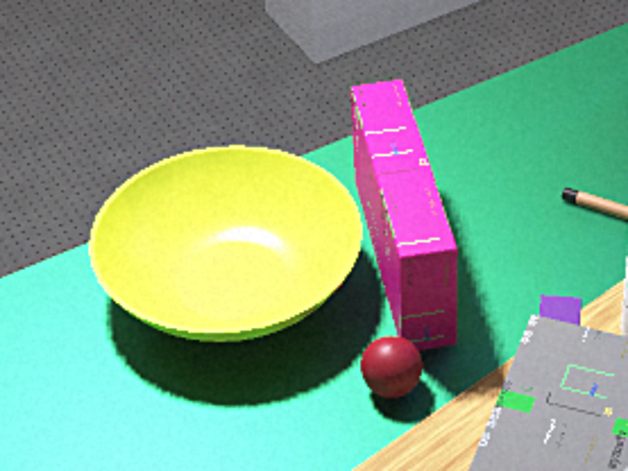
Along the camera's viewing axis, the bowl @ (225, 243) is 124.2 centimetres out.
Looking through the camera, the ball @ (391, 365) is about 110.9 centimetres away.
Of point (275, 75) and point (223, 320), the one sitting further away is point (275, 75).
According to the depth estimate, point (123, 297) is 117.2 centimetres from the camera.
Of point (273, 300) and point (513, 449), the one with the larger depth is point (273, 300).
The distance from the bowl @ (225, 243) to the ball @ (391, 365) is 18.9 centimetres.
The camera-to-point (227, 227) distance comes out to 125.1 centimetres.
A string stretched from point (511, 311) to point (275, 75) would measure 156.7 centimetres.
